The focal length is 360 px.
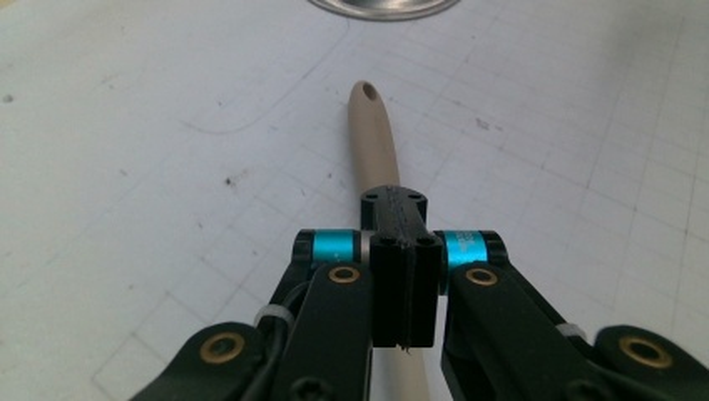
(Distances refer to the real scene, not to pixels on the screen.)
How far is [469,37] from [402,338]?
0.791ft

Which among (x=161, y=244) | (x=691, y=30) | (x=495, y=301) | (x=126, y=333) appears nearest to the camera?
(x=495, y=301)

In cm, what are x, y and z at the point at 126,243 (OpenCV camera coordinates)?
(-10.8, 2.0, 17.0)

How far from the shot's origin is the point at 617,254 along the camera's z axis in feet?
0.560

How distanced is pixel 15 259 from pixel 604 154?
11.89 inches

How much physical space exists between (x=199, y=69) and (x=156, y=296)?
0.149 metres

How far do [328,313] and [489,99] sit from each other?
8.02 inches

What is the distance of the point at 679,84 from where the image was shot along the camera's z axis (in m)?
0.234

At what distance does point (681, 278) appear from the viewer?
16.5cm

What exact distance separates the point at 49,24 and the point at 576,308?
37.1cm

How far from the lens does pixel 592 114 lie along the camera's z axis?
219 mm

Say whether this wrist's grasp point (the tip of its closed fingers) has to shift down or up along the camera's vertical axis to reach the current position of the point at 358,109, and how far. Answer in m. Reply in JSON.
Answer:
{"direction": "up", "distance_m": 0.058}

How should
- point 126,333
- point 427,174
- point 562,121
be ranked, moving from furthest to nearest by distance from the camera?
1. point 562,121
2. point 427,174
3. point 126,333

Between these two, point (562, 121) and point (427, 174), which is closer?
point (427, 174)

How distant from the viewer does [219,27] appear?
10.16 inches

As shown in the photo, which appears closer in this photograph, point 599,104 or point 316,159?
point 316,159

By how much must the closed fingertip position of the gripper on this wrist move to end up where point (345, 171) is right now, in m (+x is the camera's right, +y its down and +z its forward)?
(-0.015, -0.023, 0.080)

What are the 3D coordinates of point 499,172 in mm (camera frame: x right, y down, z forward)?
(77, -15, 194)

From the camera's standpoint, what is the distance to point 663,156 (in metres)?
0.203

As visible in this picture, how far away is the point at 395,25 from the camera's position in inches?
10.30

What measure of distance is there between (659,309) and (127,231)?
24.5 cm

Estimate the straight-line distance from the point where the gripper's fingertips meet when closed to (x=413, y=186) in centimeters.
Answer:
8.0

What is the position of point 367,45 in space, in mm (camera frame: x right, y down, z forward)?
(8, -107, 249)

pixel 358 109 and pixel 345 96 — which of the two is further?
pixel 345 96

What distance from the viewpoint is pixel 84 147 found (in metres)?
0.199

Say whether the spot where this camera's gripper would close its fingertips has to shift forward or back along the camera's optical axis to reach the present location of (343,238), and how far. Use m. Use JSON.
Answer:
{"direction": "back", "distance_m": 0.033}

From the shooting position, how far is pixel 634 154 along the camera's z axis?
0.203m
